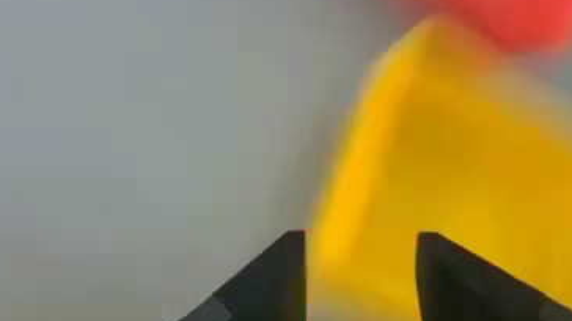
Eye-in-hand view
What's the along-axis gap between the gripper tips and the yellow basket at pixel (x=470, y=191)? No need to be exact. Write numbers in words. sixteen centimetres
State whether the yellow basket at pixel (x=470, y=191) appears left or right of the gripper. right
